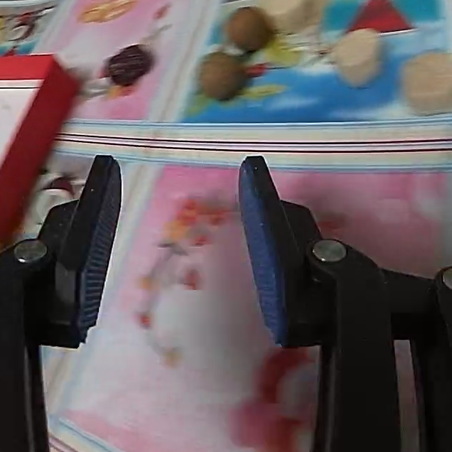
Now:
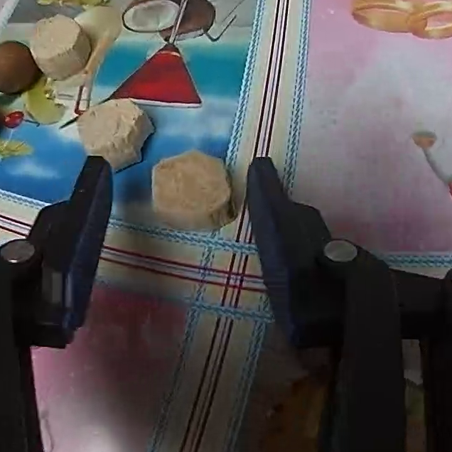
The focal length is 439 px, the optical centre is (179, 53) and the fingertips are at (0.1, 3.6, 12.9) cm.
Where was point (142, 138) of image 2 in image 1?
[382, 56]
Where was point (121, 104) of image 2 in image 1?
[364, 33]
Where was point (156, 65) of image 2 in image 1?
[371, 8]
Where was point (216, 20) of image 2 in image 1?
out of view
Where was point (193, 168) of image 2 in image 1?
[433, 63]
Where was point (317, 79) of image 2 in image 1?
out of view
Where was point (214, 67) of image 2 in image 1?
[416, 3]
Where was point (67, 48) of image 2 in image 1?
[295, 6]
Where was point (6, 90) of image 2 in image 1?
[247, 48]
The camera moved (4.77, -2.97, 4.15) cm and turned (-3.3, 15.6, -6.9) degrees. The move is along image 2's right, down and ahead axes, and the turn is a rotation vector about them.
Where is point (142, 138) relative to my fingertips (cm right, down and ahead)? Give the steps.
In image 1: (382, 56)
Lens distortion: too large to triangulate
Depth by eye ≈ 14.1 cm
Right of the camera = (x − centre x) × depth / focal length = (142 − 179) × 14.1 / 439 = -1.2 cm
Down from the camera = (y − centre y) × depth / focal length = (138 − 53) × 14.1 / 439 = 2.7 cm
From the fingertips = (right, down, depth) − fingertips = (-1.2, 2.7, 14.1) − (0.1, 3.6, 12.9) = (-1.3, -0.9, 1.2) cm
Between the fingers? maybe
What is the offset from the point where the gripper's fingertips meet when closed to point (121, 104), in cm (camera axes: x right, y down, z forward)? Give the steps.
In image 1: (364, 33)
Lens distortion: too large to triangulate
Depth by eye ≈ 14.5 cm
Right of the camera = (x − centre x) × depth / focal length = (121 − 179) × 14.5 / 439 = -1.9 cm
Down from the camera = (y − centre y) × depth / focal length = (104 − 53) × 14.5 / 439 = 1.7 cm
From the fingertips = (right, down, depth) − fingertips = (-1.9, 1.7, 14.5) − (0.1, 3.6, 12.9) = (-2.0, -1.9, 1.6) cm
Between the fingers? no
